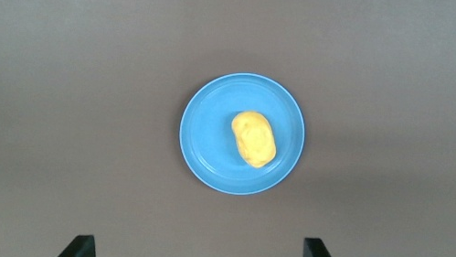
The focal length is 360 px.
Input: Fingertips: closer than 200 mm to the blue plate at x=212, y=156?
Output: no
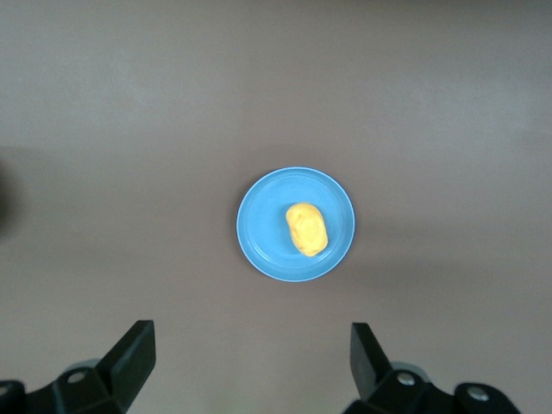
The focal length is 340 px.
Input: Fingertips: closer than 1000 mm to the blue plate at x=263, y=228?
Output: yes
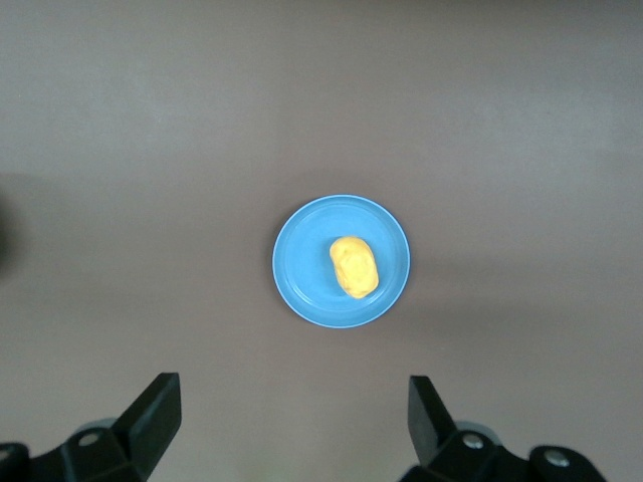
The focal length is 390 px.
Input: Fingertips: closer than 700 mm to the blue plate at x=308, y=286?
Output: yes
